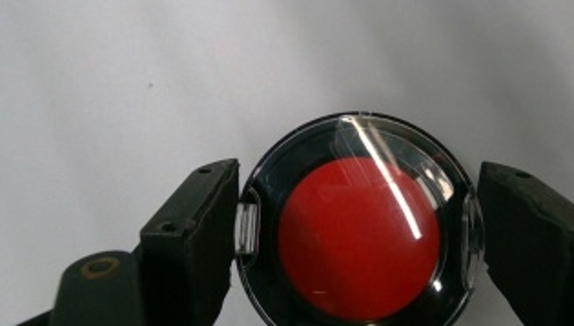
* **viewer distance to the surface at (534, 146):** 0.125 m
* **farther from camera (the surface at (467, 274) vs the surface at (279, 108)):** The surface at (279, 108)
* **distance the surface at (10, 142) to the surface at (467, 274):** 0.159 m
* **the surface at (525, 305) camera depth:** 0.073 m
